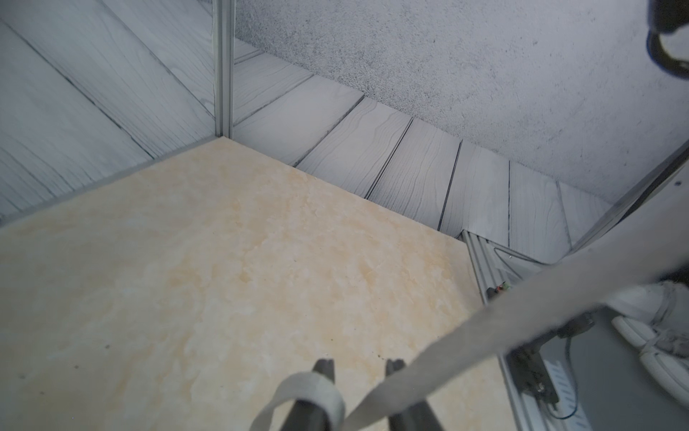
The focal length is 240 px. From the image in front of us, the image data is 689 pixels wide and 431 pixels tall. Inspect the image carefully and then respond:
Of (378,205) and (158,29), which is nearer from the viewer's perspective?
(158,29)

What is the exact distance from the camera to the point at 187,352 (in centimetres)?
26.1

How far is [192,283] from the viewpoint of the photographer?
317 millimetres

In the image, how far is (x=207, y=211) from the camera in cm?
41.7

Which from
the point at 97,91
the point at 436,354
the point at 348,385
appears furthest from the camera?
the point at 97,91

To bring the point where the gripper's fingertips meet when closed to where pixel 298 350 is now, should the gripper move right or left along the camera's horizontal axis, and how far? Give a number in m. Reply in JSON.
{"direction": "left", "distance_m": 0.069}

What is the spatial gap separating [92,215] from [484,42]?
745 millimetres

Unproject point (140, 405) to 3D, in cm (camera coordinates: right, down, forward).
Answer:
(-19.5, 15.1, 21.9)

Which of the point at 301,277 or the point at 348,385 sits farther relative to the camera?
the point at 301,277

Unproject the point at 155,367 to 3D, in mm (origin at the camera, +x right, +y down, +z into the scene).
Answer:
(-200, 131, 242)

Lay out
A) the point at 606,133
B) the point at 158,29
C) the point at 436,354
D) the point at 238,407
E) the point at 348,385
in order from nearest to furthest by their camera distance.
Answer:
the point at 436,354, the point at 238,407, the point at 348,385, the point at 158,29, the point at 606,133

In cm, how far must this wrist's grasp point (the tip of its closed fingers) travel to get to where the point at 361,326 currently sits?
27.3

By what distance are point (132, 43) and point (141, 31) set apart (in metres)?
0.027

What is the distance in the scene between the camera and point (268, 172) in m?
0.573

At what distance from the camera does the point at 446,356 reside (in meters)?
0.074

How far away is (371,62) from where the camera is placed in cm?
55.4

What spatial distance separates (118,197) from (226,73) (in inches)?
14.26

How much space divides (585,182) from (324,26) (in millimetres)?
715

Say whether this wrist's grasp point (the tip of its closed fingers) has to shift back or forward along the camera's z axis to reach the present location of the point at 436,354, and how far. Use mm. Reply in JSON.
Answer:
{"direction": "back", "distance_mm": 21}

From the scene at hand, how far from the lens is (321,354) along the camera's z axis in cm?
30.5

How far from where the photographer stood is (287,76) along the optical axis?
57.7 centimetres

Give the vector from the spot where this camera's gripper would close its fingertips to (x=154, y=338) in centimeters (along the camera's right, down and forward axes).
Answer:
(-21.5, 6.1, 16.5)

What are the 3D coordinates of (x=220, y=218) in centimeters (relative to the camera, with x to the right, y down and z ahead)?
(-22.9, -1.5, 41.6)

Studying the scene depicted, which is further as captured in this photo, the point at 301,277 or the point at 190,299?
the point at 301,277

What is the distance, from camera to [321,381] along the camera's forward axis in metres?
0.077

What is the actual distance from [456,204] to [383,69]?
0.374 m

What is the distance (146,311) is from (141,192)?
0.733 ft
